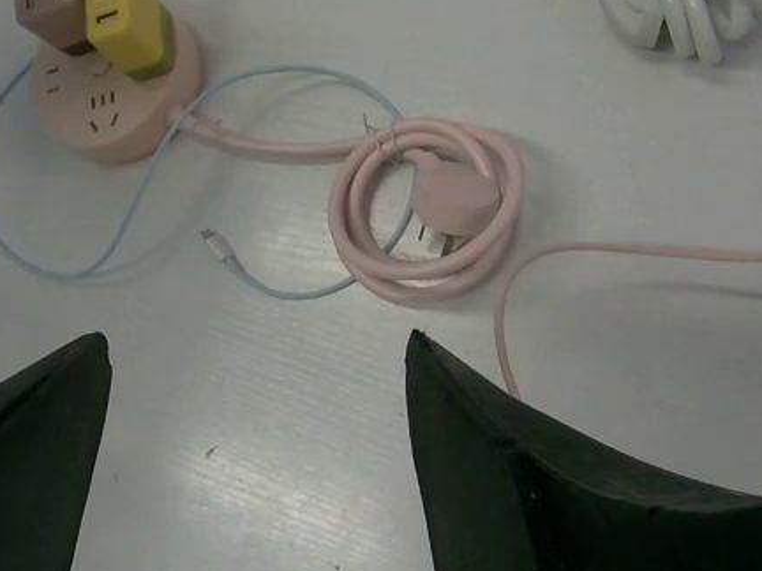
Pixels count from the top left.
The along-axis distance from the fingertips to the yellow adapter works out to 22.6 cm.
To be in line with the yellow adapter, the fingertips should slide 6.9 cm to the left.
